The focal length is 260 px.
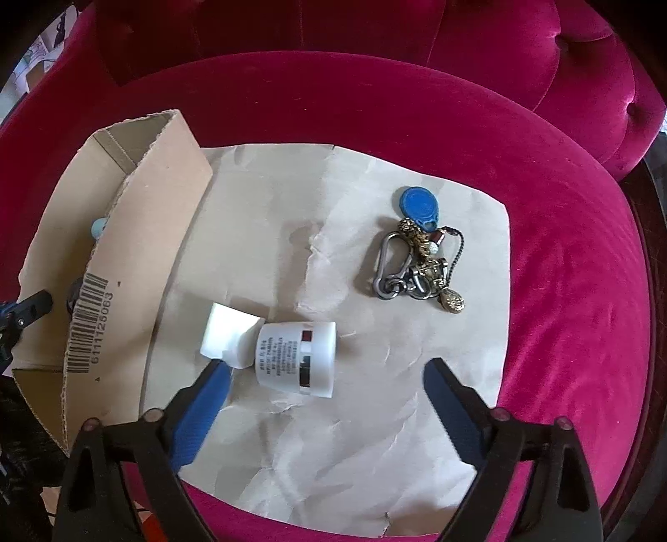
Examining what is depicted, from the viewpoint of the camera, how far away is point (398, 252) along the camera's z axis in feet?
0.51

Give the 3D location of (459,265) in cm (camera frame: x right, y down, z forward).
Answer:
(8.6, -1.6, 15.2)

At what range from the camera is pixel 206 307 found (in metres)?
0.15

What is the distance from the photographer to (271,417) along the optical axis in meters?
0.13

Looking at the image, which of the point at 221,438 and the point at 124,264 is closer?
the point at 124,264

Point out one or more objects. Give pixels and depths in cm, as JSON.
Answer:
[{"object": "box", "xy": [138, 258], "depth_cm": 11.6}, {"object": "white tube", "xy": [287, 349], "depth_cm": 11.4}, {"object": "blue fob", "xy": [419, 204], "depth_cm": 15.9}]

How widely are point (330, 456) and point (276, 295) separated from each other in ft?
0.33

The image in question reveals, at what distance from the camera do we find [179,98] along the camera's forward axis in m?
0.21

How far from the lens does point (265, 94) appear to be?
199 mm

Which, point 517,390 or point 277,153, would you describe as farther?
point 277,153

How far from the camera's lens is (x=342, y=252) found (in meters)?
0.16

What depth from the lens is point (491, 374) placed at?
5.35 inches

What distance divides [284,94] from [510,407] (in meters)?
0.33

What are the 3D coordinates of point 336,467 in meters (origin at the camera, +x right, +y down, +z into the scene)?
(0.005, 0.104, 0.124)

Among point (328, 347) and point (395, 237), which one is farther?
point (395, 237)

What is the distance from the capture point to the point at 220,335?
0.12 meters

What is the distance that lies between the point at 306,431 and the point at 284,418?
0.01 meters

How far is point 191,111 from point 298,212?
197mm
